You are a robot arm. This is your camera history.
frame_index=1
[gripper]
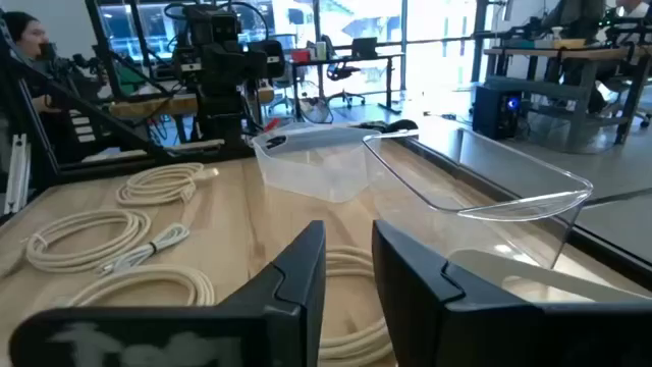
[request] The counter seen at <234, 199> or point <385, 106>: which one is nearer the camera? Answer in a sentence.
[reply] The counter seen at <234, 199> is in front.
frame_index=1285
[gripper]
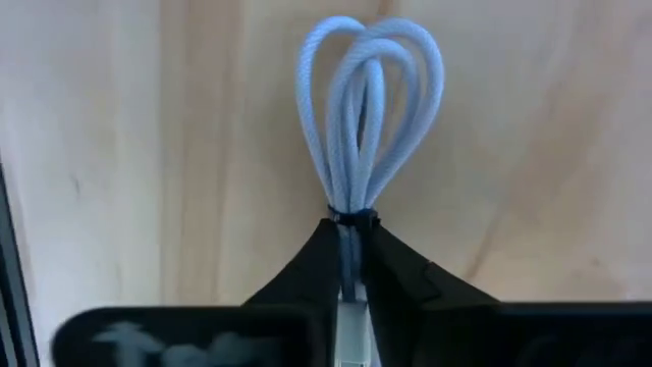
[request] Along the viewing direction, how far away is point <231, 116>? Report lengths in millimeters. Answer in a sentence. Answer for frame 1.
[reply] It's roughly 696 millimetres from the lens.
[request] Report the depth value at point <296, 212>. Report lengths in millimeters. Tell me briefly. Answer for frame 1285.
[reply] Roughly 110 millimetres from the viewpoint.
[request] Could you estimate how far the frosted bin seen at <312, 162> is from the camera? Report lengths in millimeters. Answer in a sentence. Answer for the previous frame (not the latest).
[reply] The frosted bin seen at <312, 162> sits about 560 millimetres away.
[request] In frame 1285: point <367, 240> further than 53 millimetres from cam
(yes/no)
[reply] Yes.
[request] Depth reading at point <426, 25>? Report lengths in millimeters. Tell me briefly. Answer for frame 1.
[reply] Estimated at 4332 millimetres.
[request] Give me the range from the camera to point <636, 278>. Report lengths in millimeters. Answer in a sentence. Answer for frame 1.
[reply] Point <636, 278> sits about 313 millimetres away.
